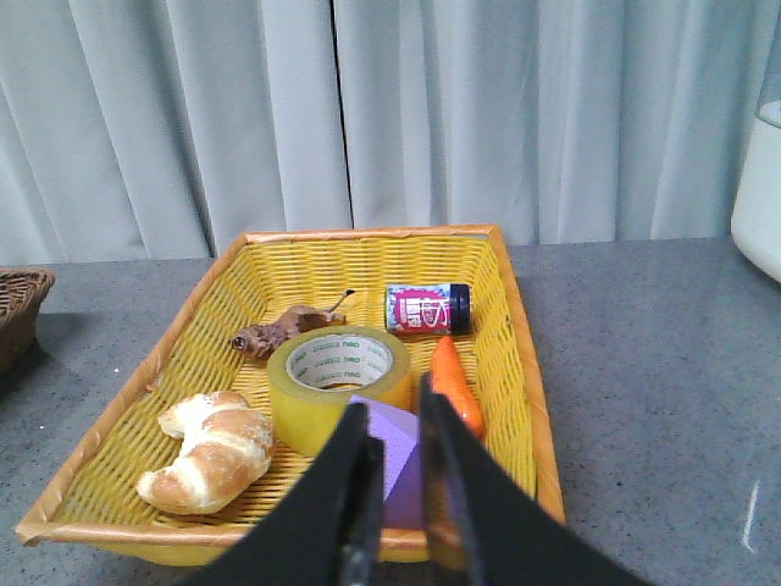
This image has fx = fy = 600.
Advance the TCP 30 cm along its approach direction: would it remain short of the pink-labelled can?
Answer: Yes.
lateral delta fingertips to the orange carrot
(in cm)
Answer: Roughly 4.2 cm right.
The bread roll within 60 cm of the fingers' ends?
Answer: Yes.
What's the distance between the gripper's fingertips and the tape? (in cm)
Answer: Around 39.7 cm to the tape.
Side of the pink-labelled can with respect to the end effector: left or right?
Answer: Confirmed: right.
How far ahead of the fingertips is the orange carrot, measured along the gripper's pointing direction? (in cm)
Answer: 30.5 cm ahead.
